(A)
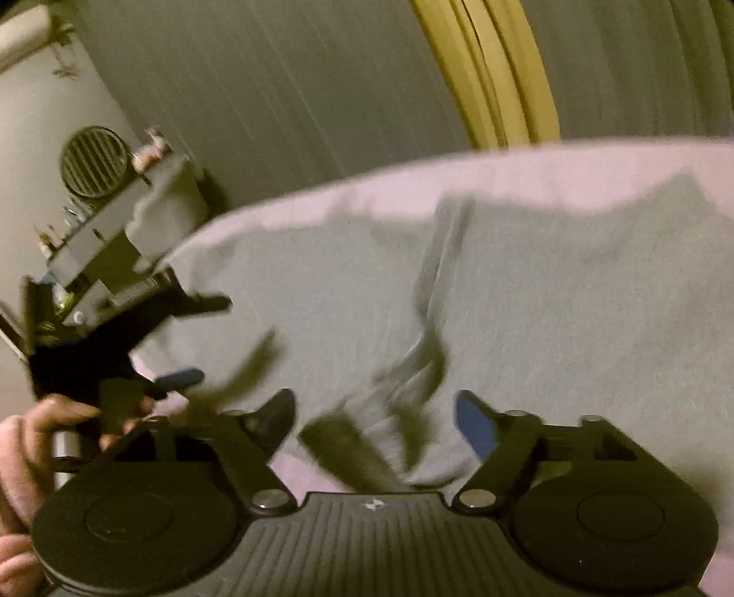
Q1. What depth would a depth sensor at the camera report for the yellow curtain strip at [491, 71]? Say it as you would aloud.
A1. Eighty-two centimetres.

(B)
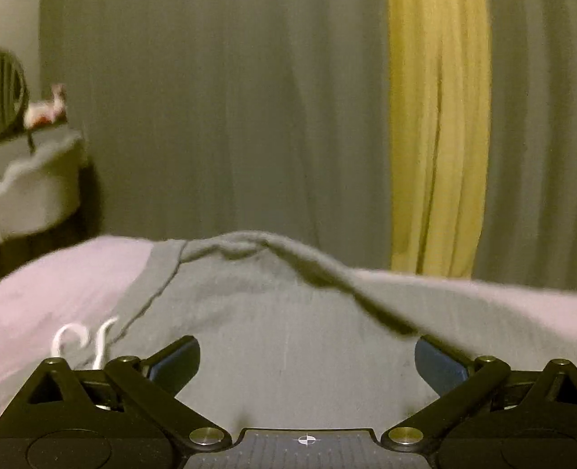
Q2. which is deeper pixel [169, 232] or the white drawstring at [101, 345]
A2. Pixel [169, 232].

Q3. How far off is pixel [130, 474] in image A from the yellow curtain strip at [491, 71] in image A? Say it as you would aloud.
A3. One hundred thirteen centimetres.

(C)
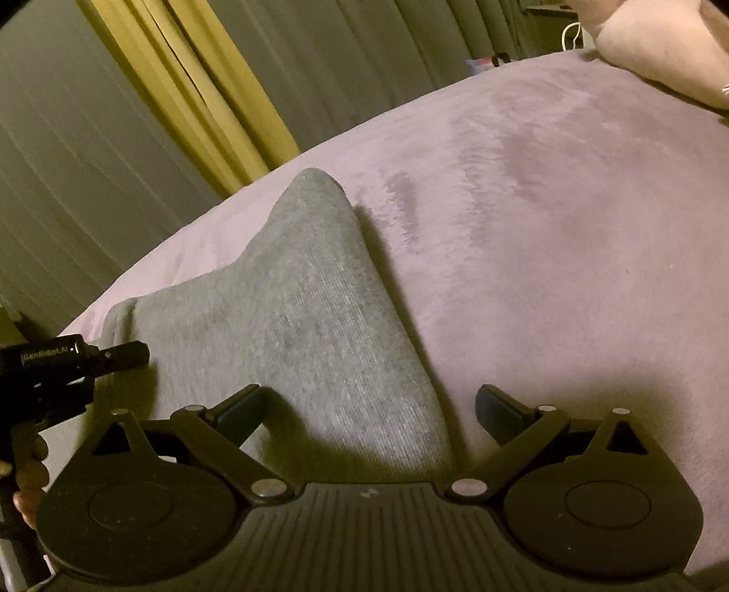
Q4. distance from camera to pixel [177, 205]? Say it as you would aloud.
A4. Ninety-eight centimetres.

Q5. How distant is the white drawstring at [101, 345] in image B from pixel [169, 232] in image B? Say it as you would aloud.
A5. One hundred thirteen centimetres.

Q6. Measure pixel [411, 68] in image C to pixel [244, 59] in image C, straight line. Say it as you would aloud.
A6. Fifty-three centimetres.

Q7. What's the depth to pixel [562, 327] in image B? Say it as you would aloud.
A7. Twenty-six centimetres.

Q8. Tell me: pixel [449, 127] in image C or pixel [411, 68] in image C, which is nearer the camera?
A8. Pixel [449, 127] in image C.

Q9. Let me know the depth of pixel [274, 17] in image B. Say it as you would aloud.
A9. Ninety centimetres.

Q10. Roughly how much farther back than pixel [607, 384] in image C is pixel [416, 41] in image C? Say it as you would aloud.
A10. Seventy-one centimetres.

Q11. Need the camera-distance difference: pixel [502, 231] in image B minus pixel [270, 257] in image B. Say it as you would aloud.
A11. Fifty-eight centimetres.

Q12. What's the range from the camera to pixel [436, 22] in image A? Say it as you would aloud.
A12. Seventy-seven centimetres.

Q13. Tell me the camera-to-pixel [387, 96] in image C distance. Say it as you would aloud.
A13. Ninety-four centimetres.

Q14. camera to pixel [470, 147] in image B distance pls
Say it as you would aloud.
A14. Ninety-one centimetres.

